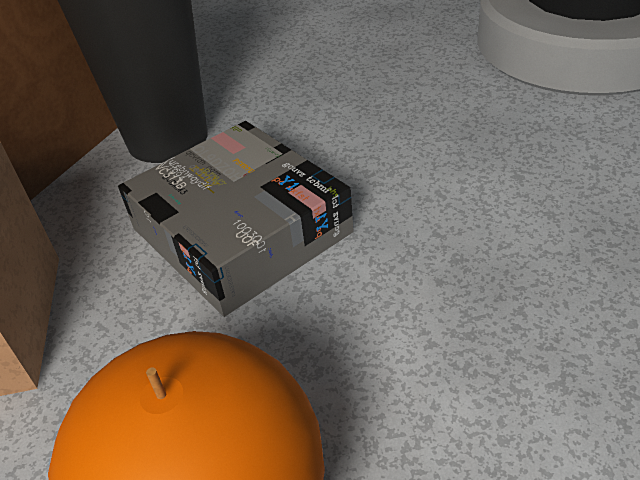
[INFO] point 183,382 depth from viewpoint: 6.7 inches
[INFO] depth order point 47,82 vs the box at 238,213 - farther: point 47,82
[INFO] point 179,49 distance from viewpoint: 13.0 inches
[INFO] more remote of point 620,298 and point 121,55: point 121,55
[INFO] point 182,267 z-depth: 11.5 inches
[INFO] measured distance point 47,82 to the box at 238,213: 5.6 inches
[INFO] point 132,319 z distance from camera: 11.2 inches
